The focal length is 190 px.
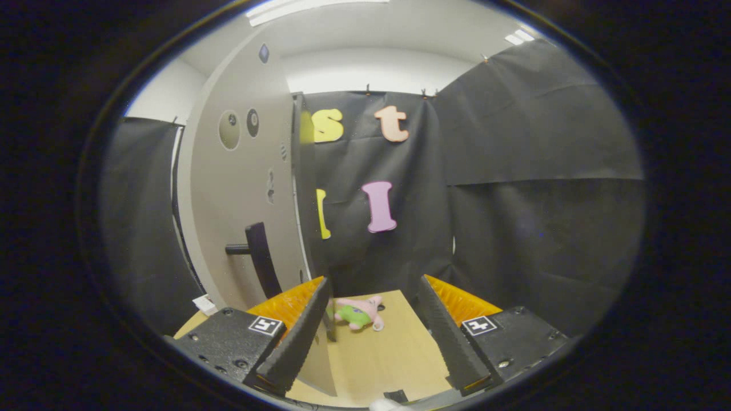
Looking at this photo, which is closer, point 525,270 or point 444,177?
point 525,270

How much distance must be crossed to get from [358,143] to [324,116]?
0.971ft

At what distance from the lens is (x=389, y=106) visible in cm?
96.7

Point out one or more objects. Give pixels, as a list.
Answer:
- small white tag (204, 303)
- wooden tabletop (388, 354)
- black bar handle (260, 257)

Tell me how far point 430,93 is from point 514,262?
1.239 metres

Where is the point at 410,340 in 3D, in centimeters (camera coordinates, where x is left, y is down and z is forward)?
(-14.2, 53.2, 51.7)

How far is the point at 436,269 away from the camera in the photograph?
1072 millimetres

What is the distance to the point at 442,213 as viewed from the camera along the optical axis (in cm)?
103.3

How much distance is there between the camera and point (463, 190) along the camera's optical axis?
0.910 metres

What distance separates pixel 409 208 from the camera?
104.1 centimetres

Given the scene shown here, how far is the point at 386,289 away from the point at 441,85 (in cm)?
164.9

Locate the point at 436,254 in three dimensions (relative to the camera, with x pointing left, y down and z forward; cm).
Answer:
(-39.3, 29.2, 106.3)

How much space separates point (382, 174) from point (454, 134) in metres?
0.489

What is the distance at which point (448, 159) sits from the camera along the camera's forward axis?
965 millimetres

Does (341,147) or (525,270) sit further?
(341,147)

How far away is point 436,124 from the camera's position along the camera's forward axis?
0.974 m

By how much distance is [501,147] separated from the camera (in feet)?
1.934
